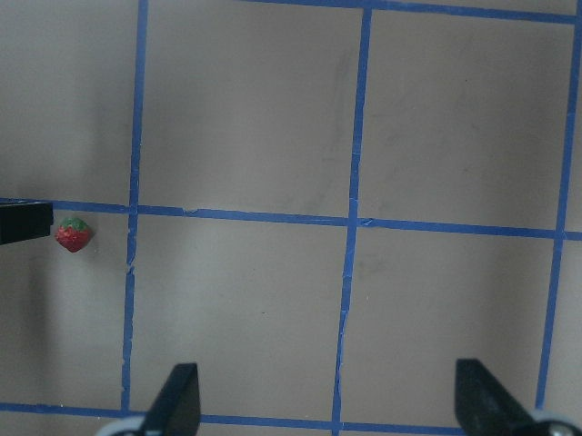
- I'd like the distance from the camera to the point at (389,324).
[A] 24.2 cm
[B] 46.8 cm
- B
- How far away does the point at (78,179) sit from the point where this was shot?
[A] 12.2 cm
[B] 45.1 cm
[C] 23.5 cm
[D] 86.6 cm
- B
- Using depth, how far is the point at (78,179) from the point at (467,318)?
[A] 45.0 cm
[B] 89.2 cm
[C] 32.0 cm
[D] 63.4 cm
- A
